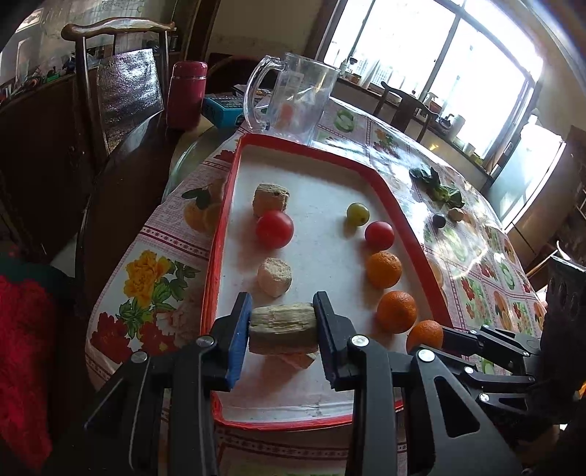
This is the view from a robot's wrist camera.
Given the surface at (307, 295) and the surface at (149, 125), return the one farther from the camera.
the surface at (149, 125)
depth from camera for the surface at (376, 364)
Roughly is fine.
6 centimeters
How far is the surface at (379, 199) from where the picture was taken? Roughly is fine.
30 centimeters
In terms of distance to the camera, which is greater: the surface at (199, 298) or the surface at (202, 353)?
the surface at (199, 298)
